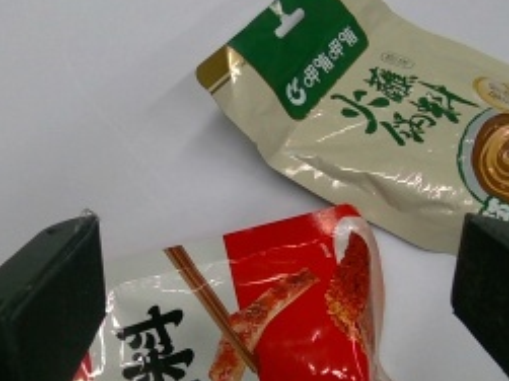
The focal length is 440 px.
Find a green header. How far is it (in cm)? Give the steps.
Position in the image: (293, 47)
Opposite edges: (268, 11), (335, 78)
Size in the image = sqrt((335 - 268)^2 + (78 - 11)^2) = 95 px
Real size: about 4.6 cm
Depth = focal length * real size / size in the image = 440 * 4.6 / 95 = 21.3 cm
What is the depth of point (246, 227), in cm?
18.9
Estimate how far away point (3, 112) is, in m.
0.22
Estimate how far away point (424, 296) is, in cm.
17.6
